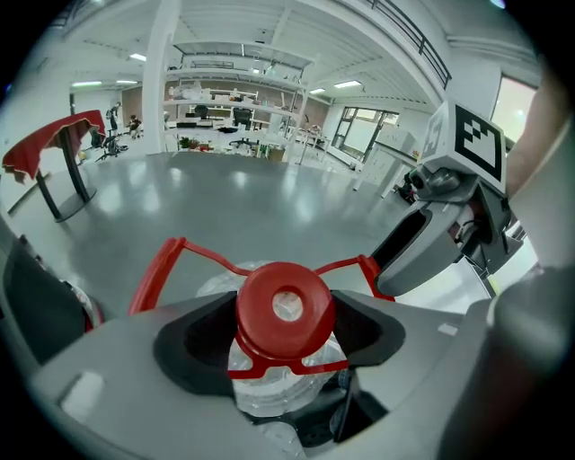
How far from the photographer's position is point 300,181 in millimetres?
1536

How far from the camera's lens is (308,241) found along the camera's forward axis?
843 millimetres

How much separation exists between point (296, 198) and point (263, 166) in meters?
0.76

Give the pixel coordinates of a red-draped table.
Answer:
(54, 145)

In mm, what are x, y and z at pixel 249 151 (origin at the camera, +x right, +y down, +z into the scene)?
(-661, -1251, 2100)

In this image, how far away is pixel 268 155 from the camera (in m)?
2.12

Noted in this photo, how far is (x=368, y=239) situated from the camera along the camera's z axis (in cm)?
103.5

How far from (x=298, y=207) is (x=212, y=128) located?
176.1cm

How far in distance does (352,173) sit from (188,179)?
450.3 cm

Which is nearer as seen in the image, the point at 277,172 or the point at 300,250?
the point at 300,250

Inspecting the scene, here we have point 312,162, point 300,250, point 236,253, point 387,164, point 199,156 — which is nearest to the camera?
point 236,253

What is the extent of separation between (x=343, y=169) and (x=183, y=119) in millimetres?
4429

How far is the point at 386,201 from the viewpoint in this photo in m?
2.02

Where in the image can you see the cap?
(285,310)

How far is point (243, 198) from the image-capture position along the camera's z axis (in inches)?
39.64

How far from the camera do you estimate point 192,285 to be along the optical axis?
0.46 meters

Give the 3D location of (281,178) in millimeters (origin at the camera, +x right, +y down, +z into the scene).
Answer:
(-76, -526, 1480)

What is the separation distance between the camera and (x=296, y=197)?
1233 mm

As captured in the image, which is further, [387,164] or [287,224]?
[387,164]
